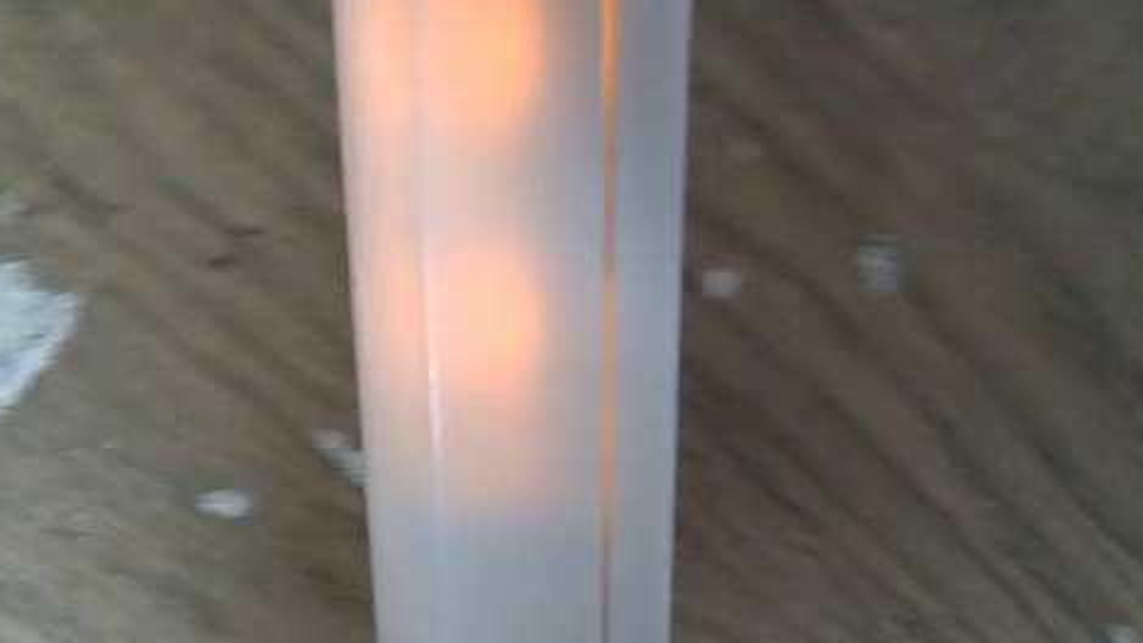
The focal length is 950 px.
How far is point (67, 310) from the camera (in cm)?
10.8
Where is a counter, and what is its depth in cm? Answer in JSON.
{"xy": [13, 597], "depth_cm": 11.2}
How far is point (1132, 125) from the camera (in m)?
0.135
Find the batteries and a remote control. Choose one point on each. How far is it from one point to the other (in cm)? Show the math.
Batteries: pixel (491, 183), depth ≈ 4.4 cm
Remote control: pixel (510, 425), depth ≈ 4.8 cm
Offset across the image ≈ 1.1 cm
Depth offset = 4.8 - 4.4 = 0.4 cm
Distance = √(offset across the image² + depth offset²) = √(1.1² + 0.4²) = 1.2 cm
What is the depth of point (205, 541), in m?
0.116
